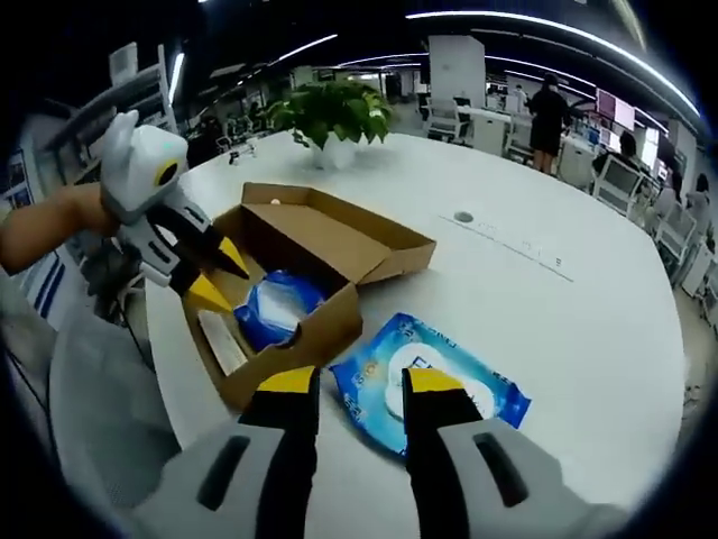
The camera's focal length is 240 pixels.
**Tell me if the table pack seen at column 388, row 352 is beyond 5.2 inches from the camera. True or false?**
true

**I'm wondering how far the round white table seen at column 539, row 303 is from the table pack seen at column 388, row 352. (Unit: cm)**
23.9 centimetres

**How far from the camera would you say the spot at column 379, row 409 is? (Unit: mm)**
176 millimetres

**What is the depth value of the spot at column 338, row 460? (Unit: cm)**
16.4 centimetres

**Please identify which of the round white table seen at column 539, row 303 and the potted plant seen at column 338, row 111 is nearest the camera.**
the round white table

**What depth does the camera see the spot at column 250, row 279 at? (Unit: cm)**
35.0 centimetres

